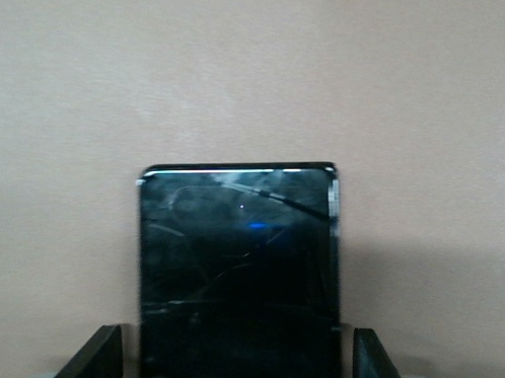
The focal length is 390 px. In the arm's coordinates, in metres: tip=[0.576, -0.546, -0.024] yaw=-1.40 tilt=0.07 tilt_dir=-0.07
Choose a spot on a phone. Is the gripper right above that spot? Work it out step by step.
Phone: pixel (236, 276)
Going straight down, the gripper lands at: (239, 336)
Error right in the picture ≈ 0.000 m
Error up in the picture ≈ 0.030 m
Picture right, in the arm's axes = (cos(yaw), sin(yaw)) = (cos(-1.40), sin(-1.40)) = (0.170, -0.985)
Picture up, in the arm's axes = (-sin(yaw), cos(yaw)) = (0.985, 0.170)
Move = error right × picture right + error up × picture up = 0.000 × (0.170, -0.985) + 0.030 × (0.985, 0.170) = (0.030, 0.005) m
Target = tip + move = (0.576, -0.546) + (0.030, 0.005) = (0.606, -0.541) m
Length of the move = √(0.030² + 0.005²) = 0.030 m
Lined up (within 0.02 m)? 0.030 ≥ 0.02, so no
